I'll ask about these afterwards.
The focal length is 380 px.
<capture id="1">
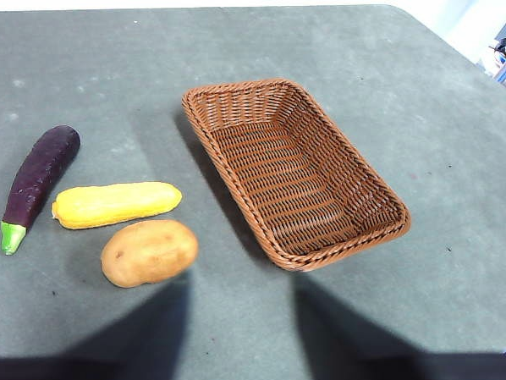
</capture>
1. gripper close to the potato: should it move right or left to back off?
right
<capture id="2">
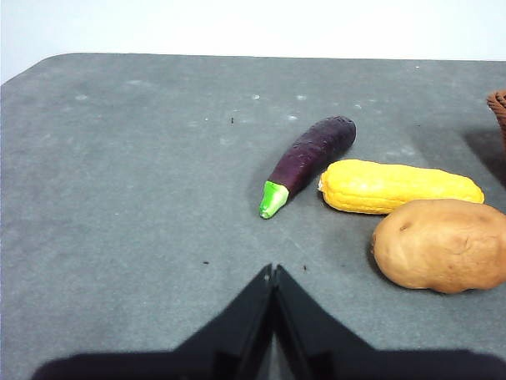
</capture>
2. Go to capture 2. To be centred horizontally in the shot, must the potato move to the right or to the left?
left
